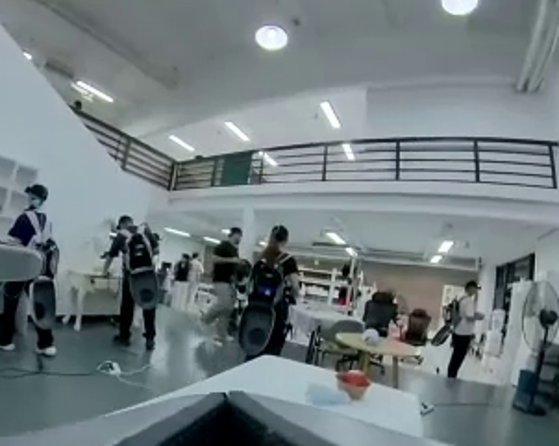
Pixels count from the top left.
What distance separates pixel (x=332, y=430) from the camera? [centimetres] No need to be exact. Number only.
7

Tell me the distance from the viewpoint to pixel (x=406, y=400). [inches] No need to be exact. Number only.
36

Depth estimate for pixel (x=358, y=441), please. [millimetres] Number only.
65

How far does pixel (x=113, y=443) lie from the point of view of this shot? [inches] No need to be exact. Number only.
2

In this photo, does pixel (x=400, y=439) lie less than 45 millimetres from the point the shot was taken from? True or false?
false

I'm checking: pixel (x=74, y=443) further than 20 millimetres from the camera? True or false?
true

